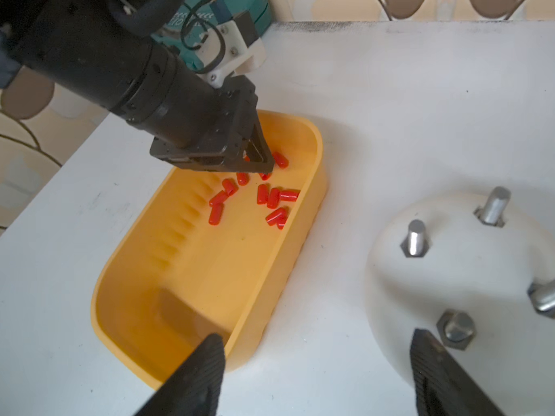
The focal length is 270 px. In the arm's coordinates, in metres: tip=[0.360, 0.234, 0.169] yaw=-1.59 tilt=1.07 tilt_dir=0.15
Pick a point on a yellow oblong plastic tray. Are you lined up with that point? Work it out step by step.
Yellow oblong plastic tray: pixel (192, 279)
Going straight down, the gripper lands at: (368, 370)
Gap right in the image ≈ -0.189 m
Gap up in the image ≈ 0.080 m
Image right, in the arm's axes = (cos(yaw), sin(yaw)) = (cos(-1.59), sin(-1.59)) = (-0.019, -1.000)
Image up, in the arm's axes = (-sin(yaw), cos(yaw)) = (1.000, -0.019)
Move = gap right × image right + gap up × image up = -0.189 × (-0.019, -1.000) + 0.080 × (1.000, -0.019) = (0.084, 0.187) m
New position = tip + move = (0.360, 0.234) + (0.084, 0.187) = (0.444, 0.421) m
Length of the move = √(0.084² + 0.187²) = 0.205 m
Lined up (within 0.02 m)? 0.205 ≥ 0.02, so no
